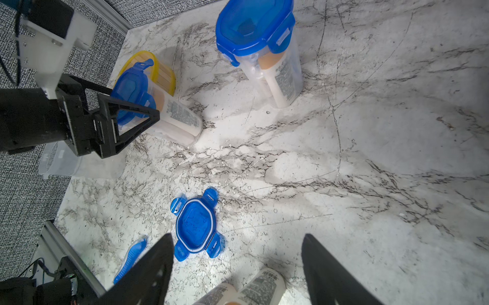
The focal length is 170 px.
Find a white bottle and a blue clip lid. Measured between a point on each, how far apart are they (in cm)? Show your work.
White bottle: pixel (263, 290), depth ≈ 18.8 cm
Blue clip lid: pixel (255, 23), depth ≈ 18.0 cm
Offset across the image ≈ 27.0 cm
Depth offset = 18.8 - 18.0 = 0.8 cm
Straight-line distance = √(offset across the image² + depth offset²) = √(27.0² + 0.8²) = 27.0 cm
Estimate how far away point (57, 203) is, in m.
0.622
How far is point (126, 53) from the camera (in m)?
0.642
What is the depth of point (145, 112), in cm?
23.1
